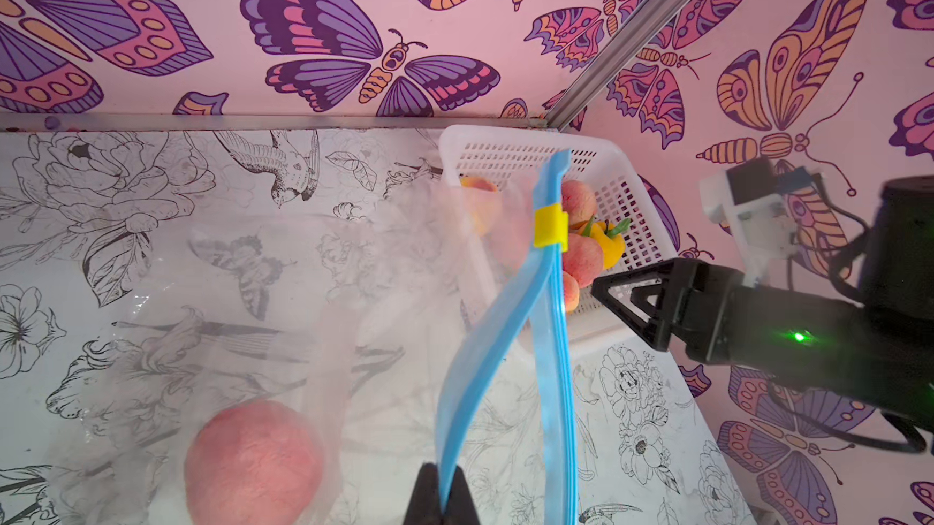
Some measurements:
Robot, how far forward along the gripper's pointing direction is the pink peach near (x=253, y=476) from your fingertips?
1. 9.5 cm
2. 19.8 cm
1
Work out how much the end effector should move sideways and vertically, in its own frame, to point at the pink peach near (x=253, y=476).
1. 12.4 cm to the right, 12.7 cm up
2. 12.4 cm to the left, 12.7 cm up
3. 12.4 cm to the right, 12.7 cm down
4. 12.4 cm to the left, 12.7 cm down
4
